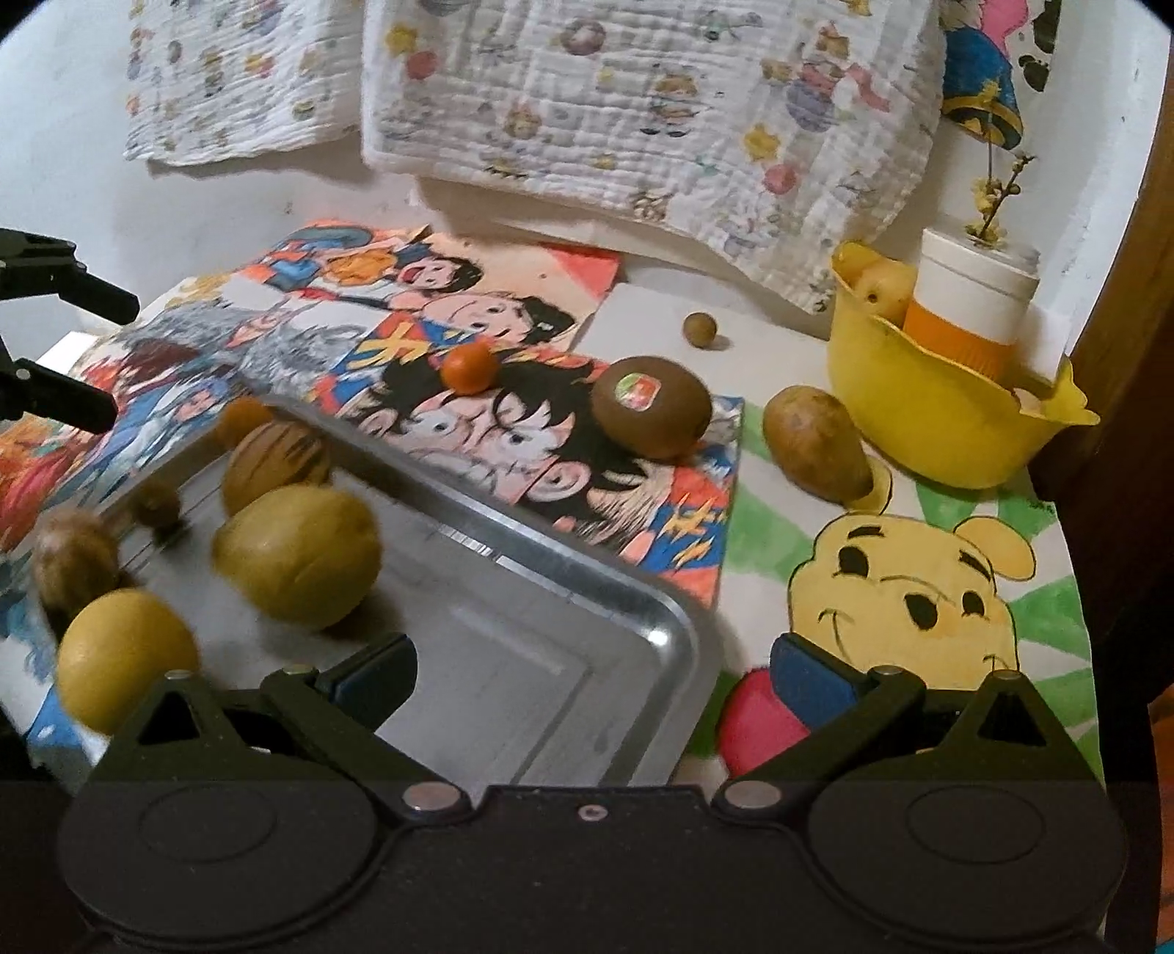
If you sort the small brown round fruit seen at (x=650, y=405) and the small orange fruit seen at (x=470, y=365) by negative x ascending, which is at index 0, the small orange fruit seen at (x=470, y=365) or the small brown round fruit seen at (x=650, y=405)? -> the small brown round fruit
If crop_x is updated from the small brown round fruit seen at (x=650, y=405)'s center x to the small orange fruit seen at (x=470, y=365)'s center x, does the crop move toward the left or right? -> left
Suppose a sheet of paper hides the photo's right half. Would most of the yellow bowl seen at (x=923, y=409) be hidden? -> yes
